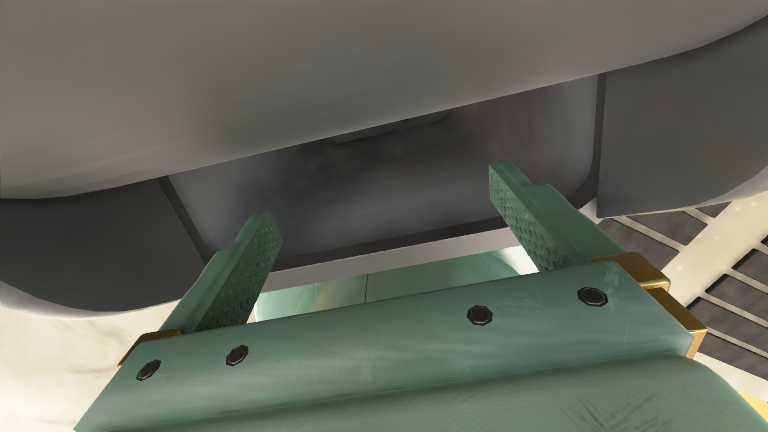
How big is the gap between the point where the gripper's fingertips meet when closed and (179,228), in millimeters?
140

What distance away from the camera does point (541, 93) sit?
25.3 centimetres

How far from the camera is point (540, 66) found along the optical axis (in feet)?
0.292

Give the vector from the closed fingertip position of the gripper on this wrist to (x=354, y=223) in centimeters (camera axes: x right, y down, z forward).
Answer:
(-2.4, 1.2, 12.1)

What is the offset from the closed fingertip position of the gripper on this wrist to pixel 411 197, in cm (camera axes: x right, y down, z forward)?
(3.0, -1.3, 14.2)

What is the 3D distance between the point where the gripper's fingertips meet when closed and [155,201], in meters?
0.140

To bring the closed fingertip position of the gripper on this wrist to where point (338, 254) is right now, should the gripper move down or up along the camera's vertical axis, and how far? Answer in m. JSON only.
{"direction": "down", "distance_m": 0.034}

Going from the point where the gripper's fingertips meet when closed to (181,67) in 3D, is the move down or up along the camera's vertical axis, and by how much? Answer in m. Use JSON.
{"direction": "up", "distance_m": 0.028}

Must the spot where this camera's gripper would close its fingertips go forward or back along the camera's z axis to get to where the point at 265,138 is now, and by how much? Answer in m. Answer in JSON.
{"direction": "back", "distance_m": 0.049}

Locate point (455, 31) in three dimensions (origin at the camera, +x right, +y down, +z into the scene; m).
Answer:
(0.016, -0.043, 0.069)

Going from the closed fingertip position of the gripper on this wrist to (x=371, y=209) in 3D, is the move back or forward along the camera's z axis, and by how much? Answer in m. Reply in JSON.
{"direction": "forward", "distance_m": 0.138}

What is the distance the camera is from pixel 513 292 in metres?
0.060

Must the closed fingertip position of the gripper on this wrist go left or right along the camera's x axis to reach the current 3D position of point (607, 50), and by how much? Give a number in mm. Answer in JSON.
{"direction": "right", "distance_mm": 68}

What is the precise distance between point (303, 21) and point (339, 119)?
0.039 meters

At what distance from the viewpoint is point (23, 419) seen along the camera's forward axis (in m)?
0.964

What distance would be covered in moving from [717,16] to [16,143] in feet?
0.628

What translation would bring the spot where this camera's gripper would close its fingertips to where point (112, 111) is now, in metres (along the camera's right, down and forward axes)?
(-0.065, -0.021, -0.078)

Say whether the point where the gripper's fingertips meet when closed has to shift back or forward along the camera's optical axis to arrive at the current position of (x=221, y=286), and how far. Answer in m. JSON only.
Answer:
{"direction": "back", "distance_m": 0.045}

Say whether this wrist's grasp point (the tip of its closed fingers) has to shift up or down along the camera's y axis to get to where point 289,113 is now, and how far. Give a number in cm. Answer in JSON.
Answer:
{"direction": "up", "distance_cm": 2.5}
